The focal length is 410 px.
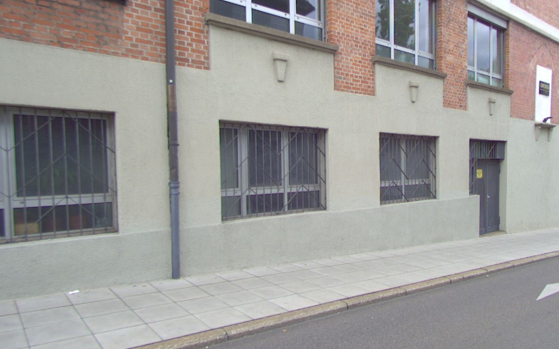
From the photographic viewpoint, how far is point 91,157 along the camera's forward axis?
227 inches

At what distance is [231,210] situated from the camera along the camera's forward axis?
7.20 meters

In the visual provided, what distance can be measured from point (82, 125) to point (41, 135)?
0.49 m

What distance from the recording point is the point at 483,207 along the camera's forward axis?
12022 mm

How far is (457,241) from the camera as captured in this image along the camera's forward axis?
34.2ft

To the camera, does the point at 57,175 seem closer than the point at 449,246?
Yes

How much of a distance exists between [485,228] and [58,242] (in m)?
11.4

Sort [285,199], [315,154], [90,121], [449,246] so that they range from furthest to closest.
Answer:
[449,246], [315,154], [285,199], [90,121]

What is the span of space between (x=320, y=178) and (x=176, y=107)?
3.22 meters

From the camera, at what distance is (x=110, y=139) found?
5.90 metres

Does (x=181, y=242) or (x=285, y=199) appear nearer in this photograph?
(x=181, y=242)

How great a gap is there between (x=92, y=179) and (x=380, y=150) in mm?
5692

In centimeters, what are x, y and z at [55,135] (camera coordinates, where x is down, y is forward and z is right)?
(-48, 552, -287)

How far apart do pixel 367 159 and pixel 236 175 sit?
3004 mm

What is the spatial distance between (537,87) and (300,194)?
1091cm

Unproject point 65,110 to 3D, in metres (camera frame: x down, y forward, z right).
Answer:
(-0.77, 5.43, -2.69)

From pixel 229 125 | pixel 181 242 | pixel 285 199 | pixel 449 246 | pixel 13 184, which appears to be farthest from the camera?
pixel 449 246

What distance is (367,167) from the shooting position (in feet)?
28.2

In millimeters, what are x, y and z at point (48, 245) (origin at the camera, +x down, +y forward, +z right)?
(834, 5197, -2801)

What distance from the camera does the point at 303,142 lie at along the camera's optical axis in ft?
25.8

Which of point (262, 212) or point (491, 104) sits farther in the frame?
point (491, 104)

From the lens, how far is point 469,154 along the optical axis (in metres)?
11.0

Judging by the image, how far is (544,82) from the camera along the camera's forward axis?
549 inches
